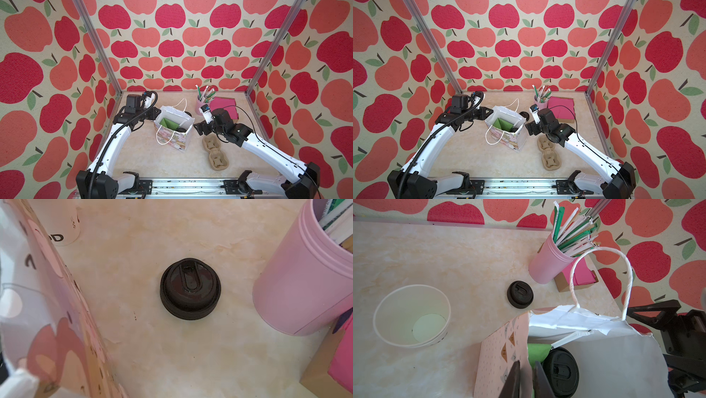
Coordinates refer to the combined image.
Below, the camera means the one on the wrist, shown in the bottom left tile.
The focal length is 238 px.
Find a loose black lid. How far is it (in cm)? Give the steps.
Pixel: (189, 287)
Endpoints: (176, 316), (203, 262)
Apparent size = sqrt((203 - 176)**2 + (316 - 262)**2) = 60 px
Real size ~ 8.7 cm
Depth = focal length * real size / apparent size = 238 * 8.7 / 60 = 34.5 cm
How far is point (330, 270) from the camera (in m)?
0.23
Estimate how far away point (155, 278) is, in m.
0.39
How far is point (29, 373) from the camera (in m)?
0.07
